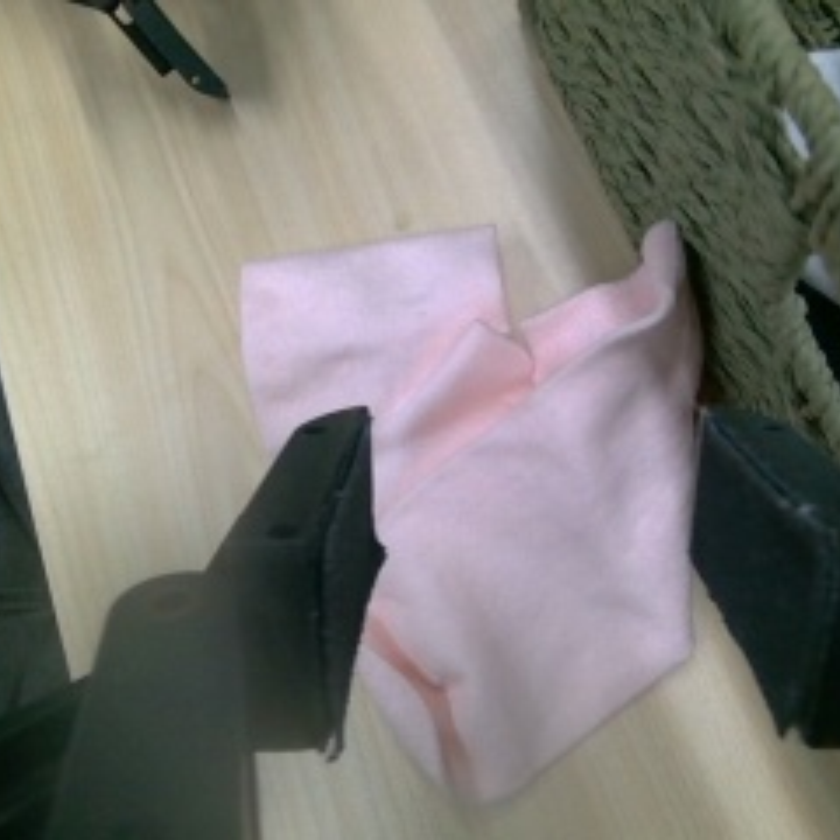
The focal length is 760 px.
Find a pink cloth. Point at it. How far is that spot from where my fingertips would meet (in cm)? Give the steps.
Where the fingertips would meet: at (528, 463), depth ≈ 11.2 cm
Pink cloth: at (533, 432), depth ≈ 20.2 cm
Ahead = object depth − fingertip depth = 20.2 − 11.2 = 9.0 cm
Right of the fingertips ≈ 0.9 cm
Down from the fingertips ≈ -0.3 cm
Straight-line distance = √(ahead² + right² + down²) = √(9.0² + 0.9² + (-0.3)²) = 9.0 cm
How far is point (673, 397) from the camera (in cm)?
19.3
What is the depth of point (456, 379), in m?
0.210
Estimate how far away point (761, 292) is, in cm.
14.7
